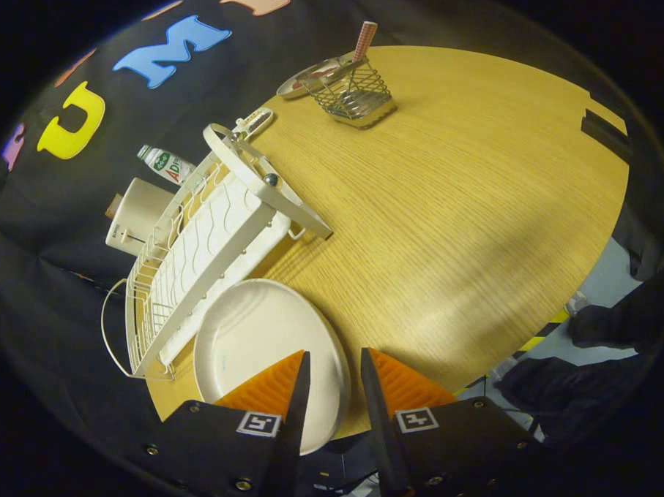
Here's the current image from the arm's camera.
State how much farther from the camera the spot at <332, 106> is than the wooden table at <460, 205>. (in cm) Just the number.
11
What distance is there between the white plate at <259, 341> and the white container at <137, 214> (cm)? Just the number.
40
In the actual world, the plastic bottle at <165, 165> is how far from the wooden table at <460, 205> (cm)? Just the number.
53
